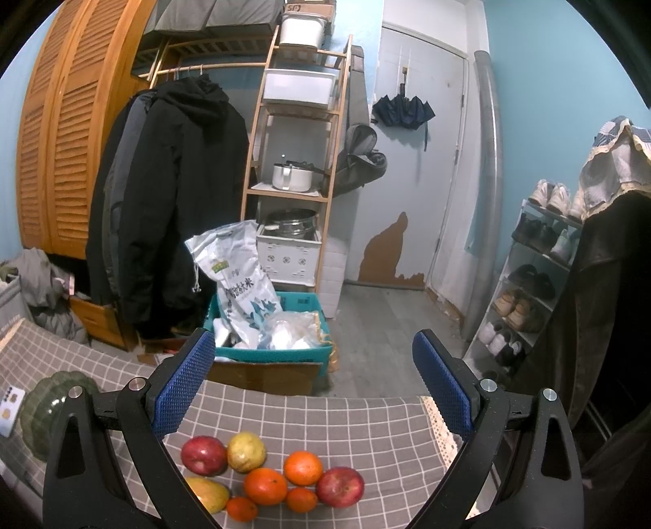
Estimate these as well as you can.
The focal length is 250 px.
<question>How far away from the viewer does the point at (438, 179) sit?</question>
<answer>157.6 cm</answer>
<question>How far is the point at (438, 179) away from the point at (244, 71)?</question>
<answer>143.1 cm</answer>
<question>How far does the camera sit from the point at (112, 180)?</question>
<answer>52.5 cm</answer>
